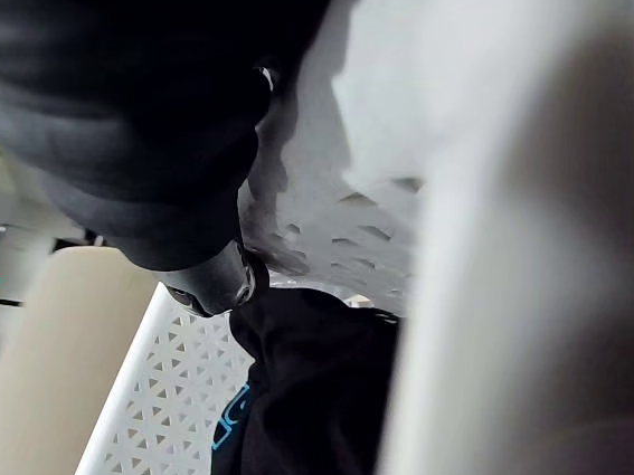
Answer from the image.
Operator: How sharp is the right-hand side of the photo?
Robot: It is very blurry and out of focus.
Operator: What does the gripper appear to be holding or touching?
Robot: It appears to be touching or gripping a piece of black cloth.
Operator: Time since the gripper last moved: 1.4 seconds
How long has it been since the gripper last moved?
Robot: 1.4 seconds
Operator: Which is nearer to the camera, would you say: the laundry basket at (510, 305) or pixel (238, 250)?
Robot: the laundry basket at (510, 305)
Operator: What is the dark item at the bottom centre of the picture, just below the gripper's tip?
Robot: Black fabric, perhaps clothing
